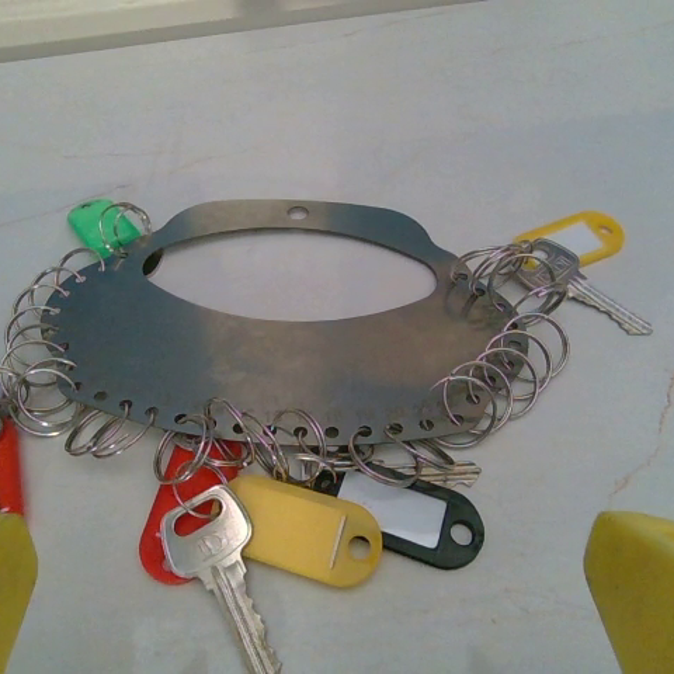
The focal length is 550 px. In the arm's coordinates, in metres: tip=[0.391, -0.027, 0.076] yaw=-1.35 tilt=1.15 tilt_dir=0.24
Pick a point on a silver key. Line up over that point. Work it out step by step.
Silver key: pixel (208, 548)
Spot straight below the gripper: (322, 627)
Error right in the picture ≈ -0.031 m
Error up in the picture ≈ 0.020 m
Picture right, in the arm's axes = (cos(yaw), sin(yaw)) = (cos(-1.35), sin(-1.35)) = (0.219, -0.976)
Picture up, in the arm's axes = (-sin(yaw), cos(yaw)) = (0.976, 0.219)
Move = error right * picture right + error up * picture up = -0.031 * (0.219, -0.976) + 0.020 * (0.976, 0.219) = (0.013, 0.035) m
New position = tip + move = (0.391, -0.027) + (0.013, 0.035) = (0.404, 0.008) m
Length of the move = sqrt(0.013^2 + 0.035^2) = 0.037 m
Lined up already (within 0.02 m)? 0.037 >= 0.02, so no
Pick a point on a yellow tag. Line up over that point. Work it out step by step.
Yellow tag: pixel (306, 530)
Spot straight below the gripper: (322, 627)
Error right in the picture ≈ -0.003 m
Error up in the picture ≈ 0.023 m
Picture right, in the arm's axes = (cos(yaw), sin(yaw)) = (cos(-1.35), sin(-1.35)) = (0.219, -0.976)
Picture up, in the arm's axes = (-sin(yaw), cos(yaw)) = (0.976, 0.219)
Move = error right * picture right + error up * picture up = -0.003 * (0.219, -0.976) + 0.023 * (0.976, 0.219) = (0.022, 0.008) m
New position = tip + move = (0.391, -0.027) + (0.022, 0.008) = (0.413, -0.019) m
Length of the move = sqrt(0.022^2 + 0.008^2) = 0.023 m
Lined up already (within 0.02 m)? 0.023 >= 0.02, so no
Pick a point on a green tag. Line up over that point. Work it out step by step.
Green tag: pixel (94, 222)
Spot straight below the gripper: (322, 627)
Error right in the picture ≈ -0.094 m
Error up in the picture ≈ 0.161 m
Picture right, in the arm's axes = (cos(yaw), sin(yaw)) = (cos(-1.35), sin(-1.35)) = (0.219, -0.976)
Picture up, in the arm's axes = (-sin(yaw), cos(yaw)) = (0.976, 0.219)
Move = error right * picture right + error up * picture up = -0.094 * (0.219, -0.976) + 0.161 * (0.976, 0.219) = (0.137, 0.127) m
New position = tip + move = (0.391, -0.027) + (0.137, 0.127) = (0.528, 0.100) m
Length of the move = sqrt(0.137^2 + 0.127^2) = 0.187 m
Lined up already (within 0.02 m)? 0.187 >= 0.02, so no
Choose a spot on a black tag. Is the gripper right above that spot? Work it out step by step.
Black tag: pixel (426, 517)
Spot straight below the gripper: (322, 627)
Error right in the picture ≈ 0.030 m
Error up in the picture ≈ 0.028 m
Picture right, in the arm's axes = (cos(yaw), sin(yaw)) = (cos(-1.35), sin(-1.35)) = (0.219, -0.976)
Picture up, in the arm's axes = (-sin(yaw), cos(yaw)) = (0.976, 0.219)
Move = error right * picture right + error up * picture up = 0.030 * (0.219, -0.976) + 0.028 * (0.976, 0.219) = (0.034, -0.023) m
New position = tip + move = (0.391, -0.027) + (0.034, -0.023) = (0.425, -0.050) m
Length of the move = sqrt(0.034^2 + (-0.023)^2) = 0.041 m
Lined up (within 0.02 m)? 0.041 >= 0.02, so no
